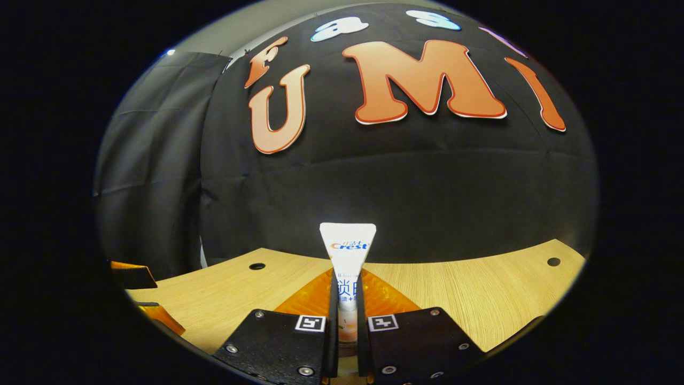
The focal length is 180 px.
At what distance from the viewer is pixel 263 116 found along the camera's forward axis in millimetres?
473

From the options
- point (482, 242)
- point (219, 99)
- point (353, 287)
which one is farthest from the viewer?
point (219, 99)

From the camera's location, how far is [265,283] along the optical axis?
326 mm

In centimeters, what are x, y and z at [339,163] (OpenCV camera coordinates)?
(-1.1, -8.9, 39.1)

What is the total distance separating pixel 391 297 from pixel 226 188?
0.695 meters

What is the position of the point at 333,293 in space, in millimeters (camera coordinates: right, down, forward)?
(-7, 72, 96)

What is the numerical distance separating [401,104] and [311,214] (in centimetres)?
37.9

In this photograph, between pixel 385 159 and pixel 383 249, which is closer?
pixel 385 159

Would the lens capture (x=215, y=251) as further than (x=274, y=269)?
Yes

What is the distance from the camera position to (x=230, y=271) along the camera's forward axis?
0.370 metres

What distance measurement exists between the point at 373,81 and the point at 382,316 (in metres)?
0.448

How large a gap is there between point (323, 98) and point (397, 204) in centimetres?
35.0

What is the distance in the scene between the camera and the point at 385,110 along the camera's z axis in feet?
1.039

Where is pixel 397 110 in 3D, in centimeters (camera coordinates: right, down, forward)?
(11.3, -20.7, 30.6)

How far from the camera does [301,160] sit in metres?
0.435

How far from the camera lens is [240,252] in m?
0.583

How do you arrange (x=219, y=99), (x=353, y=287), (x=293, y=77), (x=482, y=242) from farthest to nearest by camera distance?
(x=219, y=99)
(x=293, y=77)
(x=482, y=242)
(x=353, y=287)

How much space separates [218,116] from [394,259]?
0.920 m

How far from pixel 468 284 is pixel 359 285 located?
0.904 ft

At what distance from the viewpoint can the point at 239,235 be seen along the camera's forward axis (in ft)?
1.906

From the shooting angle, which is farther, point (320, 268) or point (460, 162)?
point (320, 268)

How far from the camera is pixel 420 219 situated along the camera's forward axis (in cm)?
33.7

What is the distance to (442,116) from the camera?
27.1cm
